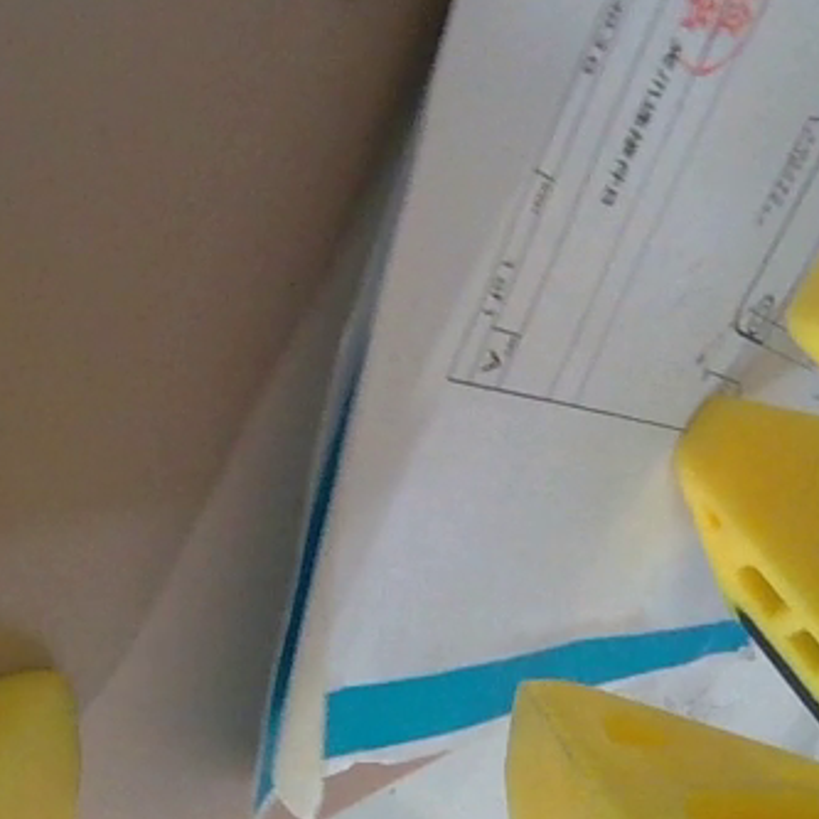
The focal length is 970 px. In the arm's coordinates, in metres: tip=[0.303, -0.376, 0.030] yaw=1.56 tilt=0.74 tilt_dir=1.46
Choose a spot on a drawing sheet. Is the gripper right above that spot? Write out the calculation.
Drawing sheet: pixel (724, 60)
Where the gripper would land: (198, 636)
Error right in the picture ≈ 0.081 m
Error up in the picture ≈ 0.050 m
Picture right, in the arm's axes = (cos(yaw), sin(yaw)) = (cos(1.56), sin(1.56)) = (0.011, 1.000)
Picture up, in the arm's axes = (-sin(yaw), cos(yaw)) = (-1.000, 0.011)
Move = error right * picture right + error up * picture up = 0.081 * (0.011, 1.000) + 0.050 * (-1.000, 0.011) = (-0.049, 0.082) m
New position = tip + move = (0.303, -0.376) + (-0.049, 0.082) = (0.254, -0.294) m
Length of the move = sqrt((-0.049)^2 + 0.082^2) = 0.096 m
Lined up (within 0.02 m)? 0.096 >= 0.02, so no
